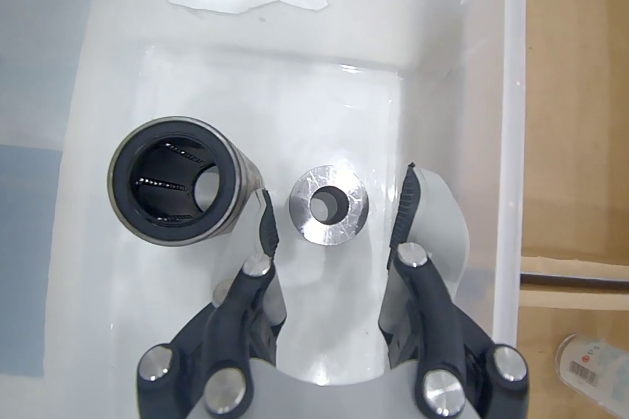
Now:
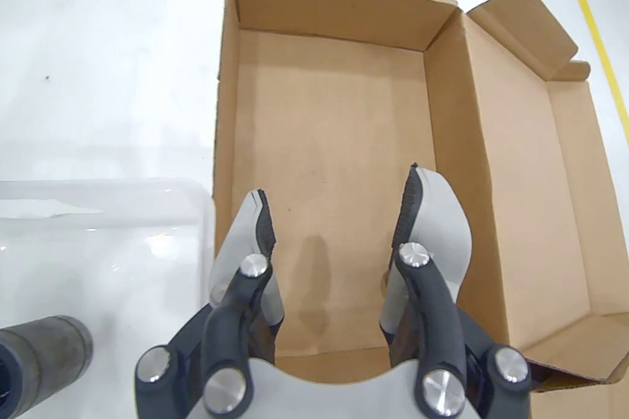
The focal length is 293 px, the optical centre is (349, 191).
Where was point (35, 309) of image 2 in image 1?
hidden
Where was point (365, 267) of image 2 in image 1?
[568, 158]
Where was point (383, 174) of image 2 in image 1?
[593, 55]
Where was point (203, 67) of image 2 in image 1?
out of view
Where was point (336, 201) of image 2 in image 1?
[542, 75]
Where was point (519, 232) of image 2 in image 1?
out of view
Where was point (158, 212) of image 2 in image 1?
[368, 33]
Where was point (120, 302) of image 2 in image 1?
[297, 149]
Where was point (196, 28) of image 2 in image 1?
out of view
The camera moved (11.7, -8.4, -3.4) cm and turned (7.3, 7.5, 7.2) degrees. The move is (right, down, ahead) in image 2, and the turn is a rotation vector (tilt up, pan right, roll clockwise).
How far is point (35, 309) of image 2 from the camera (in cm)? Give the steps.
Same point in image 1: hidden, so can't triangulate
Depth ~ 20.3 cm
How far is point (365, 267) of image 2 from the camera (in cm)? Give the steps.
Same point in image 1: (568, 158)
Lens distortion: too large to triangulate
Depth ~ 26.5 cm
